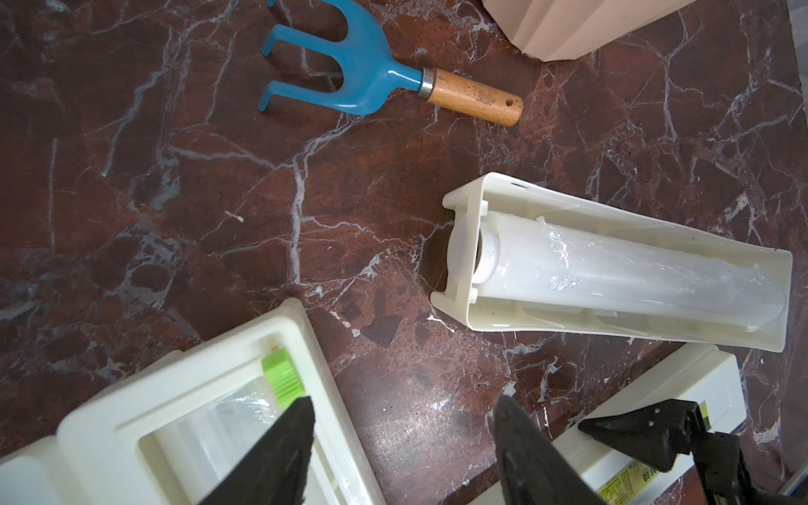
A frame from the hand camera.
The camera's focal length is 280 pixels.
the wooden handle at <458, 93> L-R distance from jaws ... 1.6 in to the right
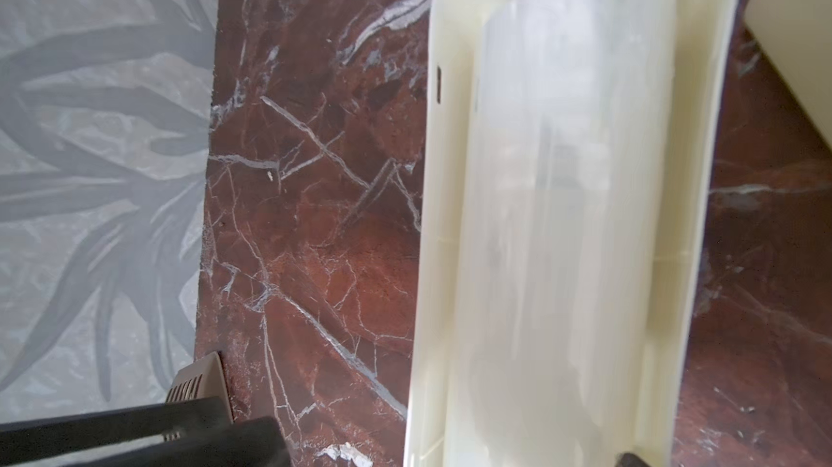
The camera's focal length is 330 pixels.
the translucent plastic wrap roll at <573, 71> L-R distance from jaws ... 1.4 in to the right
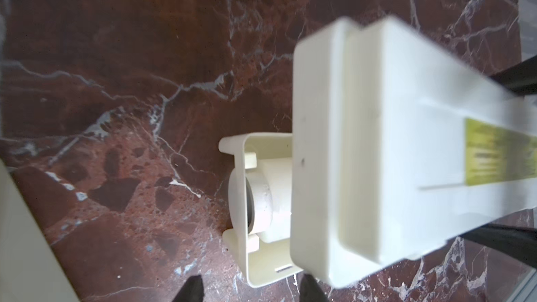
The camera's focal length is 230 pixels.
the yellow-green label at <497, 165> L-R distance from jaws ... 5.2 in to the right
